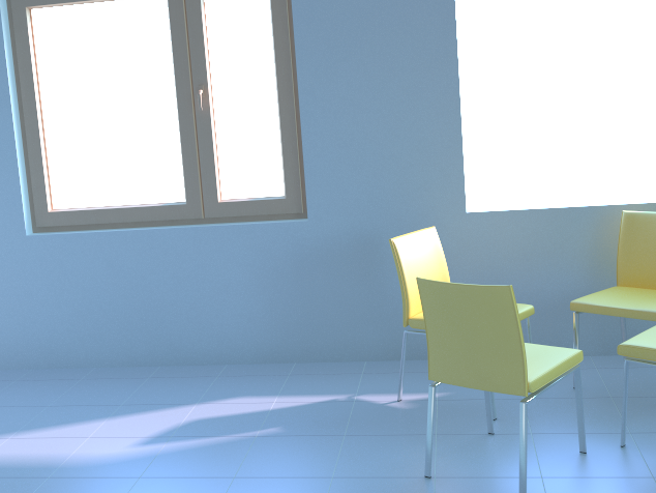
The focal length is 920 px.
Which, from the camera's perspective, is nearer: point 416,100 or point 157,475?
point 157,475

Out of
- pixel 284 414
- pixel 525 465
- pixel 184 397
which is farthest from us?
pixel 184 397

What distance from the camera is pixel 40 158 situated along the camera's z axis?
183 inches

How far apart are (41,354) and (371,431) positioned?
203cm

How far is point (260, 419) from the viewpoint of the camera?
3.84 meters

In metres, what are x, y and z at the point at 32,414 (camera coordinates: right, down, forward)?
(-1.32, 0.75, 4.08)

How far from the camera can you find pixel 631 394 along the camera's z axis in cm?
388

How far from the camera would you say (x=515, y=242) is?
4.36m

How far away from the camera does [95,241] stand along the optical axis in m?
4.63

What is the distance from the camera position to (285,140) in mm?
4469

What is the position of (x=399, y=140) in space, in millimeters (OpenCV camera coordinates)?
(339, -502, 4345)

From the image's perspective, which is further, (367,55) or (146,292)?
(146,292)

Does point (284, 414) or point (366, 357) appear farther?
point (366, 357)

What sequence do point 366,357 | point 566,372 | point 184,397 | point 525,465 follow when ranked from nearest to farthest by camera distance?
point 525,465, point 566,372, point 184,397, point 366,357

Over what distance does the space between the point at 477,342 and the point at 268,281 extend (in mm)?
1740

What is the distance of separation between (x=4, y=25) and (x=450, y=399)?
112 inches

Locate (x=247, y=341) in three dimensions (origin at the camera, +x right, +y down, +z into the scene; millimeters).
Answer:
(-404, 475, 4618)

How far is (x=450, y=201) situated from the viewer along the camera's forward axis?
4367 millimetres

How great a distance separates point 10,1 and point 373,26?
184 cm

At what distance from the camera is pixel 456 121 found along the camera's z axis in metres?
4.30

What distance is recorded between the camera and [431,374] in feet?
10.3

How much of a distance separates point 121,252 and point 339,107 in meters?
1.33

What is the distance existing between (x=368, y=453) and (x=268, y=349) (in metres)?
1.29
